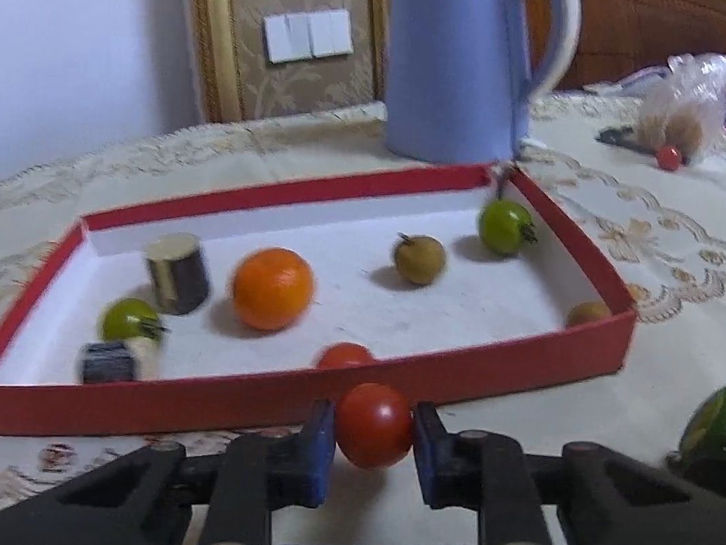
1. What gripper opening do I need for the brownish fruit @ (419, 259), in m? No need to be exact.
About 0.03 metres, judging by the image.
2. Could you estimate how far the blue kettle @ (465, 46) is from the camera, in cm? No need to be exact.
About 41 centimetres from the camera.
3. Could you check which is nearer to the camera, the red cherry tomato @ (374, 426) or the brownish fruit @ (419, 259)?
Closer: the red cherry tomato
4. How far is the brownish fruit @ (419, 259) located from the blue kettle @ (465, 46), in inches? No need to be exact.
Close to 10 inches.
